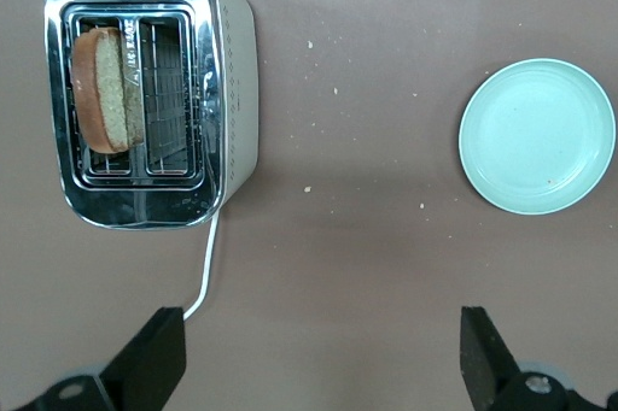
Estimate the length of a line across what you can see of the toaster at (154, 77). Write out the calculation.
Real size ≈ 20.6 cm
Endpoints: (50, 83), (257, 72)
Apparent size = √((257 − 50)² + (83 − 72)²) = 207 px
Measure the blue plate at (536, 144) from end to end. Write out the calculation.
Real size ≈ 19.7 cm
Endpoints: (459, 136), (614, 136)
Apparent size = 614 − 459 = 155 px
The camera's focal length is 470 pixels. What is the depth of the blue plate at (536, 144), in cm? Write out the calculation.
Distance from the camera = focal length × real size ÷ apparent size = 470 × 19.7 ÷ 155 = 59.7 cm
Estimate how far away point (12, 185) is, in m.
0.605
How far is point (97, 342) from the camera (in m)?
0.643
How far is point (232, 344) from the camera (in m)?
0.645
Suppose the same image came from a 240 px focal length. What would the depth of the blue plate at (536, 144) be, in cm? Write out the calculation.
Distance from the camera = focal length × real size ÷ apparent size = 240 × 19.7 ÷ 155 = 30.5 cm
